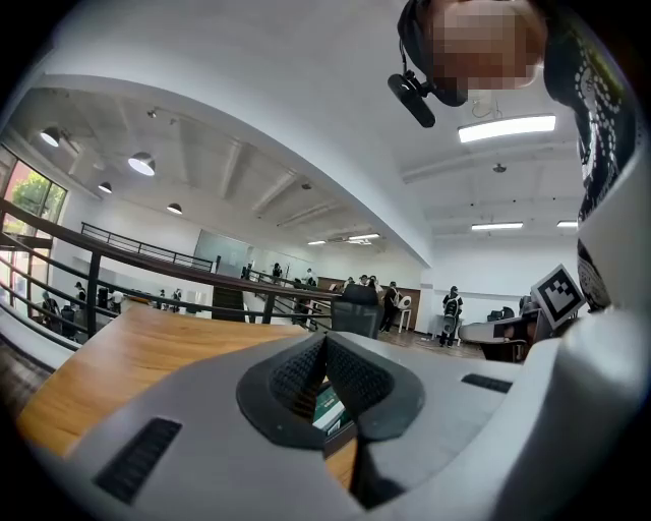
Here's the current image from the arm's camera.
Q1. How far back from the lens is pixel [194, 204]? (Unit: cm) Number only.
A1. 474.9

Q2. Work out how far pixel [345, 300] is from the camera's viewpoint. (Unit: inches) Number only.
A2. 53.8

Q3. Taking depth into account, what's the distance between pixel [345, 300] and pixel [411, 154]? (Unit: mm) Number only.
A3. 2832

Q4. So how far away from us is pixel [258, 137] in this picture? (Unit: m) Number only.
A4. 1.059

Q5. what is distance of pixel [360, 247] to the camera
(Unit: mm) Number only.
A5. 6328

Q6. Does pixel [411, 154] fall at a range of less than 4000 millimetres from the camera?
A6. Yes

